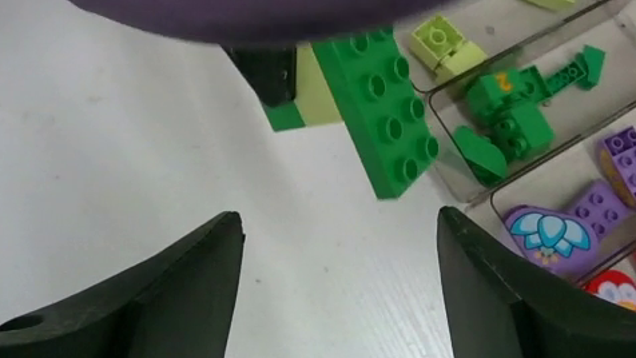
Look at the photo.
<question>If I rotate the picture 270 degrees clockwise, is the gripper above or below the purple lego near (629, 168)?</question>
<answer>below</answer>
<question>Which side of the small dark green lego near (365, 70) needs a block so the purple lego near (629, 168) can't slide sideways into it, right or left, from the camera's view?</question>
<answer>right</answer>
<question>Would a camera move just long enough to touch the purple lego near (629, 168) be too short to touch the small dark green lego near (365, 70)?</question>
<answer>no</answer>
